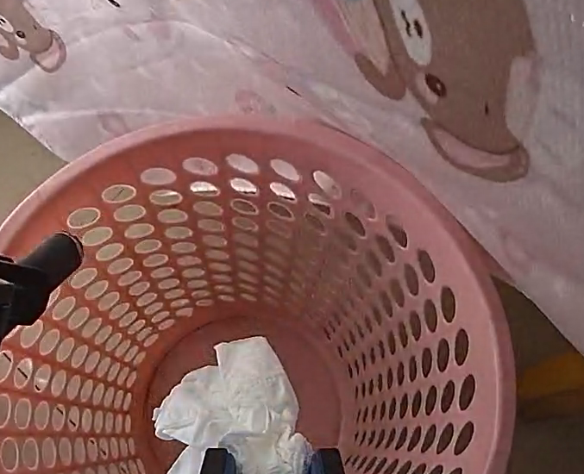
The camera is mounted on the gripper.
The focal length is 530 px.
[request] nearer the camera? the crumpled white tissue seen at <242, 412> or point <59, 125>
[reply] crumpled white tissue seen at <242, 412>
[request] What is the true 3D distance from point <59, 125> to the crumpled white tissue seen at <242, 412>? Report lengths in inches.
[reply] 10.8
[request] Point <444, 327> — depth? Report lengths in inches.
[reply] 9.9
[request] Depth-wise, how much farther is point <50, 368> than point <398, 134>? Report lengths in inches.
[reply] 4.7
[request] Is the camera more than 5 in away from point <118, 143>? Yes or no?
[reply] Yes
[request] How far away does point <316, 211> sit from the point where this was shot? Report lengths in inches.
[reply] 11.3
